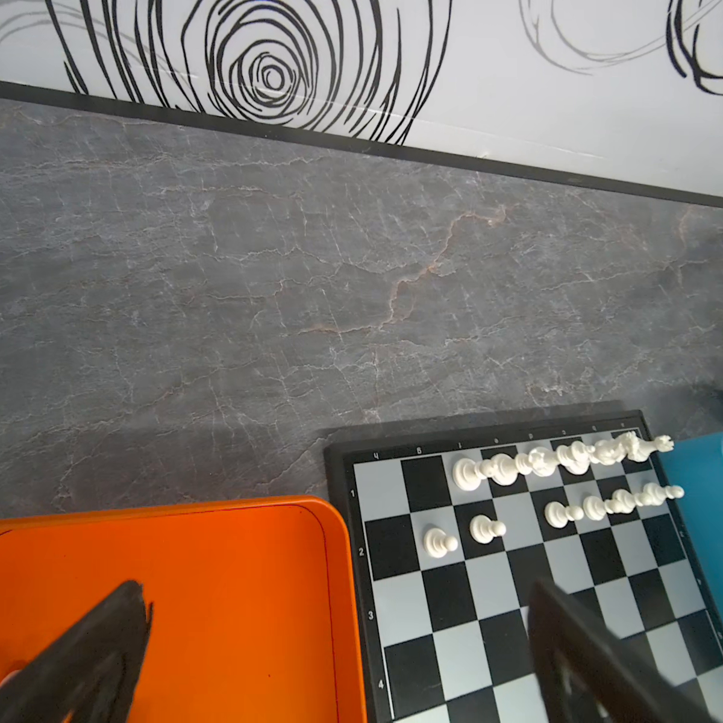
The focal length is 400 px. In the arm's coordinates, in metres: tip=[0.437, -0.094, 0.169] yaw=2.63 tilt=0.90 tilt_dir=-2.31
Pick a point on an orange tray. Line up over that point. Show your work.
Orange tray: pixel (240, 570)
Where the gripper would land: (258, 573)
Offset right in the image ~ -0.010 m
Offset up in the image ~ 0.002 m
Image right, in the arm's axes = (cos(yaw), sin(yaw)) = (cos(2.63), sin(2.63)) = (-0.872, 0.490)
Image up, in the arm's axes = (-sin(yaw), cos(yaw)) = (-0.490, -0.872)
Move = offset right * image right + offset up * image up = -0.010 * (-0.872, 0.490) + 0.002 * (-0.490, -0.872) = (0.008, -0.007) m
Target = tip + move = (0.437, -0.094) + (0.008, -0.007) = (0.445, -0.101) m
Length of the move = sqrt(0.008**2 + (-0.007)**2) = 0.011 m
Lined up before the move (within 0.02 m)? 0.011 < 0.02, so yes
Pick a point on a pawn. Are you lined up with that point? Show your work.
Pawn: pixel (489, 528)
Where the gripper would land: (258, 573)
Offset right in the image ~ 0.139 m
Offset up in the image ~ 0.023 m
Image right, in the arm's axes = (cos(yaw), sin(yaw)) = (cos(2.63), sin(2.63)) = (-0.872, 0.490)
Image up, in the arm's axes = (-sin(yaw), cos(yaw)) = (-0.490, -0.872)
Move = offset right * image right + offset up * image up = 0.139 * (-0.872, 0.490) + 0.023 * (-0.490, -0.872) = (-0.132, 0.048) m
Target = tip + move = (0.437, -0.094) + (-0.132, 0.048) = (0.305, -0.046) m
Length of the move = sqrt((-0.132)**2 + 0.048**2) = 0.140 m
Lined up (within 0.02 m)? 0.140 >= 0.02, so no
